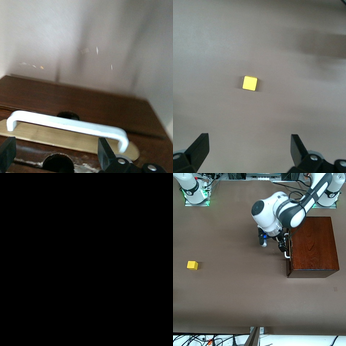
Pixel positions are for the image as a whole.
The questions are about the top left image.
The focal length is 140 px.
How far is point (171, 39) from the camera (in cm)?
25.2
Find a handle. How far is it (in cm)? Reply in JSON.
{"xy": [68, 124], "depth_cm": 17.8}
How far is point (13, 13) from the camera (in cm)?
26.4
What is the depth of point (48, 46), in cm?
28.8
